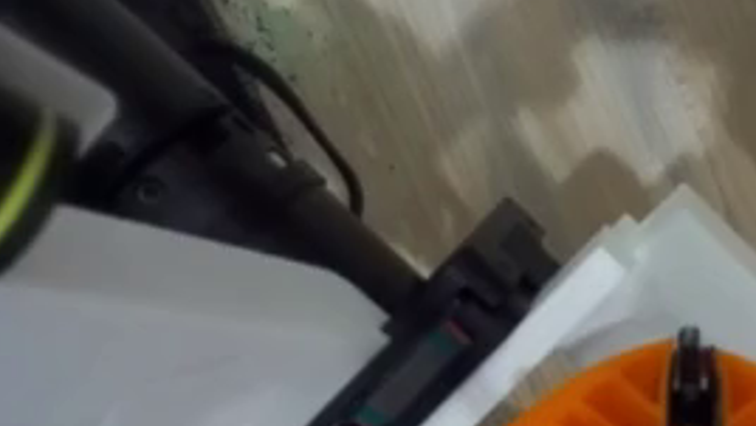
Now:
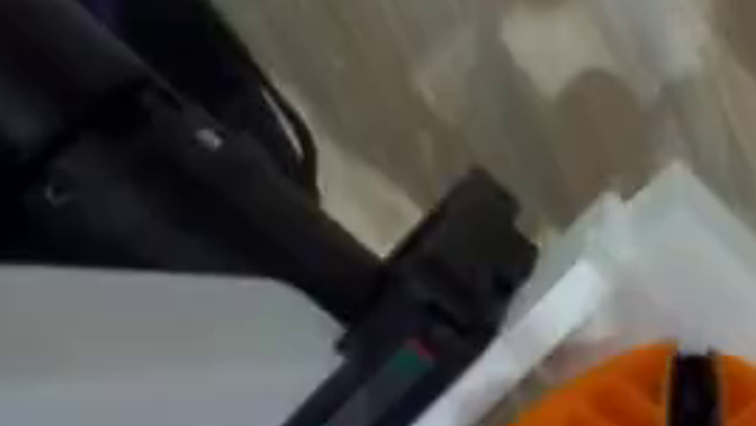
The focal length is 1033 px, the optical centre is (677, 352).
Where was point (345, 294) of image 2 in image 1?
[387, 289]
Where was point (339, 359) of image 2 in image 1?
[384, 339]
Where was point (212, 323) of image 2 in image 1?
[286, 294]
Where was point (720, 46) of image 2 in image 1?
[717, 128]
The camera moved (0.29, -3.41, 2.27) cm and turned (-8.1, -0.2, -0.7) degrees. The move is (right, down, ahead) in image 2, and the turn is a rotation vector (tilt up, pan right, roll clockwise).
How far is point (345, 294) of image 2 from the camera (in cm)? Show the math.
Match in image 1: (387, 289)
Lens distortion: small
Without the rotation = (387, 289) rotated by (8.1, 0.2, 0.7) degrees = (387, 137)
Parallax in y = 137 - 294 = -157 px
Pixels from centre = 137 - 352 = -215 px
Depth = (focal length × move down - pixels from centre × move ahead) / parallax = (1033 × (-3.41) - (-215) × 2.27) / (-157) = (-3522.53 - (-488.05)) / (-157) = -3034.48 / (-157) = 19.3 cm
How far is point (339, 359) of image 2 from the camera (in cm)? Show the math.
Match in image 1: (384, 339)
Lens distortion: small
Without the rotation = (384, 339) rotated by (8.1, 0.2, 0.7) degrees = (385, 188)
Parallax in y = 188 - 359 = -171 px
Pixels from centre = 188 - 352 = -164 px
Depth = (focal length × move down - pixels from centre × move ahead) / parallax = (1033 × (-3.41) - (-164) × 2.27) / (-171) = (-3522.53 - (-372.28)) / (-171) = -3150.25 / (-171) = 18.4 cm
